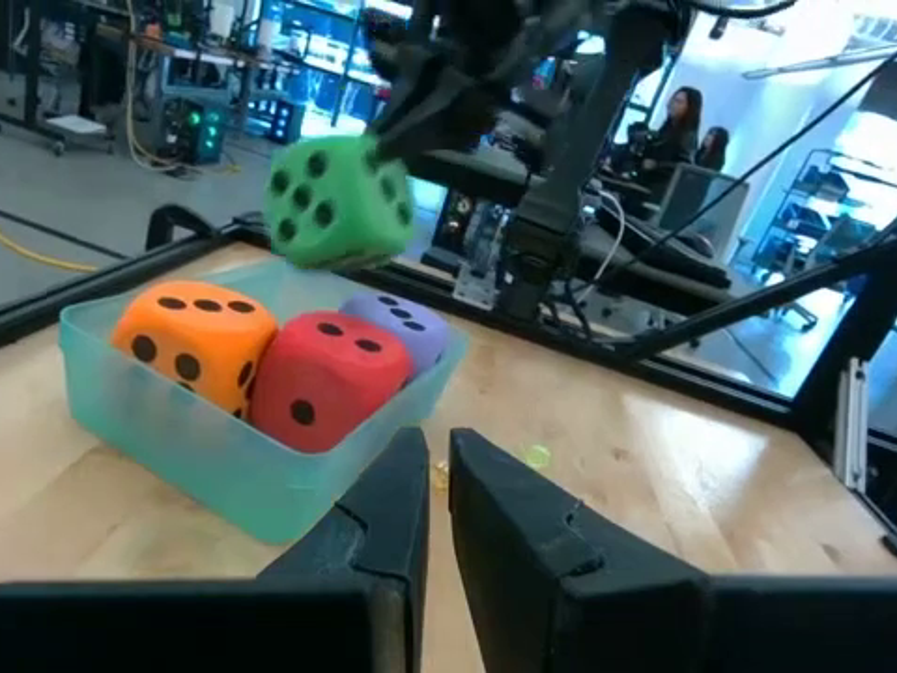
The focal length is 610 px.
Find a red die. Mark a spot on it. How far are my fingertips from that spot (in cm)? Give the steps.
Where the fingertips would meet: at (436, 449), depth ≈ 11.0 cm
Red die: at (335, 367), depth ≈ 35.3 cm
Forward = object depth - fingertip depth = 35.3 - 11.0 = 24.3 cm
Right of the fingertips ≈ -3.6 cm
Down from the fingertips ≈ -0.5 cm
Straight-line distance = √(forward² + right² + down²) = √(24.3² + (-3.6)² + (-0.5)²) = 24.6 cm
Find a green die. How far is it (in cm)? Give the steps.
Position in the image: (341, 199)
Edge pixels: (264, 206), (411, 198)
Apparent size = √((411 - 264)² + (206 - 198)²) = 147 px
Actual size ≈ 10.0 cm
Distance = focal length × actual size / apparent size = 610 × 10.0 / 147 = 41.5 cm
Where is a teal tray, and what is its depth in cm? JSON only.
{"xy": [266, 485], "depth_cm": 31.0}
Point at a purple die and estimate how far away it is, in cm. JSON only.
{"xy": [402, 316], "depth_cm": 46.3}
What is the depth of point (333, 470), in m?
0.32
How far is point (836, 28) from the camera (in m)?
4.01
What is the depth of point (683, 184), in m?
3.71
